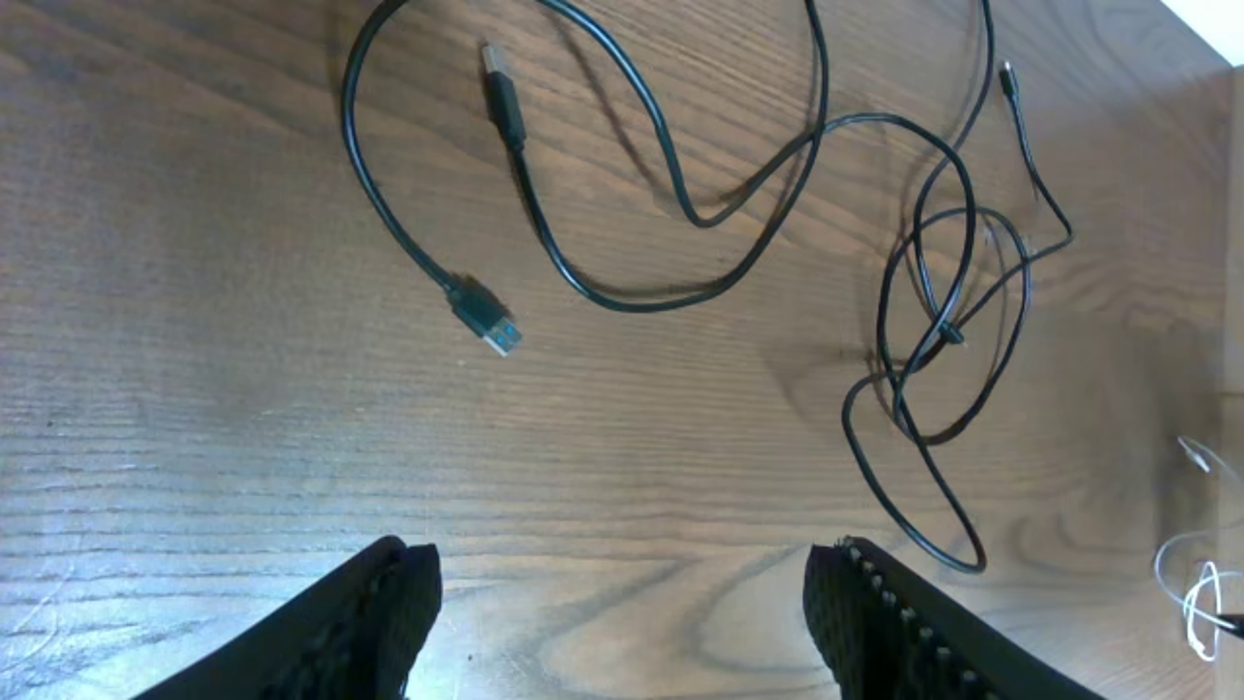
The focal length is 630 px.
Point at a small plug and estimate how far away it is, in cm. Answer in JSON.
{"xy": [481, 312], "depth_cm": 26.8}
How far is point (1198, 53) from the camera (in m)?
0.720
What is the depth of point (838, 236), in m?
0.401
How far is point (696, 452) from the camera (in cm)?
34.2
